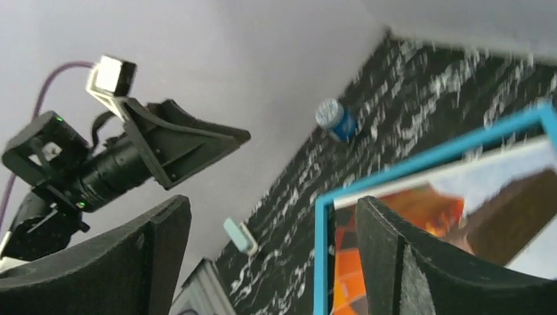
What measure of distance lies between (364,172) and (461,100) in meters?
0.22

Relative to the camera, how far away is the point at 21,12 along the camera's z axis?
64.4 centimetres

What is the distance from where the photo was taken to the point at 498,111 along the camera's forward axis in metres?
0.63

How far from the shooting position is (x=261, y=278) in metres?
0.81

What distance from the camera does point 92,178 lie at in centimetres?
43.1

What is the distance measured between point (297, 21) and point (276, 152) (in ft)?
1.01

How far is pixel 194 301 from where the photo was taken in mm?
927

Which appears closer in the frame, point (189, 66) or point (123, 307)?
point (123, 307)

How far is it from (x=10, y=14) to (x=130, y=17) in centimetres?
18.5

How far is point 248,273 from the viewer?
0.84 meters

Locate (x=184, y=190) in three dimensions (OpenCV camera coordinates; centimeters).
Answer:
(-21.2, 7.6, 88.0)

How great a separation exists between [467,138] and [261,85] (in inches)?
17.73

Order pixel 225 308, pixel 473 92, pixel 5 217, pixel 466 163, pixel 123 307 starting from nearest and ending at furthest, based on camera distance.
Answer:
pixel 123 307, pixel 466 163, pixel 473 92, pixel 5 217, pixel 225 308

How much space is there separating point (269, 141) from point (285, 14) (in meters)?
0.29

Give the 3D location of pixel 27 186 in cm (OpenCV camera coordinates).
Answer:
(-46.8, 5.4, 72.8)

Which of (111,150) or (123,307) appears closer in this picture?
(123,307)

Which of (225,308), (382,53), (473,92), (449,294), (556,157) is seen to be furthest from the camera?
(382,53)

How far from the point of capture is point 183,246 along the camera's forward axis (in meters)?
0.14

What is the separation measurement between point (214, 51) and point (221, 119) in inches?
5.80

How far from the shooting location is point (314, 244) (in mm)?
756

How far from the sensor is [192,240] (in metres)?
0.93

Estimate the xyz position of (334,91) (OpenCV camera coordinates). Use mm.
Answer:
(140, -166, 965)

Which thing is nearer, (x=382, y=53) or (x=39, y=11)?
(x=39, y=11)
